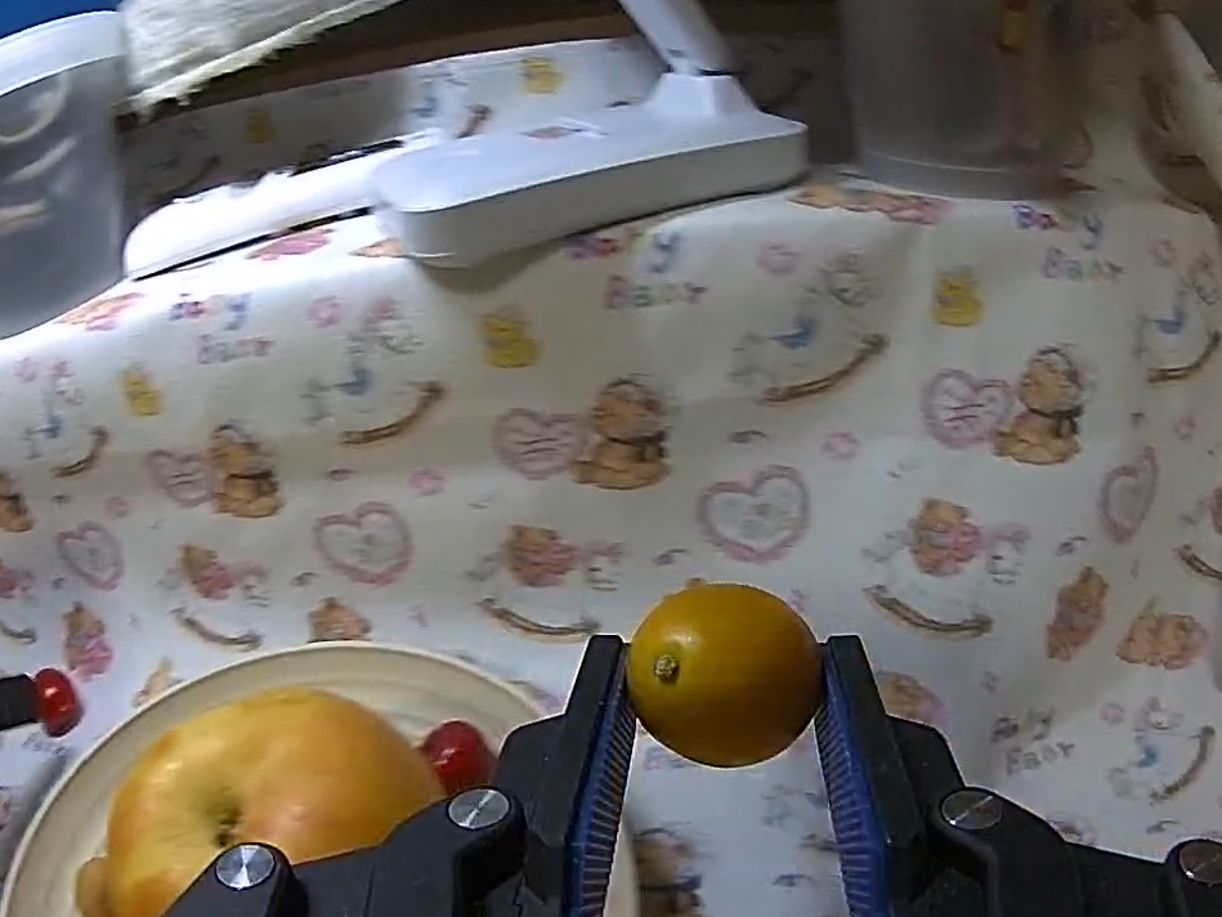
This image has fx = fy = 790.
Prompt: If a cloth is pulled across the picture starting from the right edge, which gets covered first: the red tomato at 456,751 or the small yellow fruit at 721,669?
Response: the small yellow fruit

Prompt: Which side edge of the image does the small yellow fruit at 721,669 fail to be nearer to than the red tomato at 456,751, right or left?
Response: left

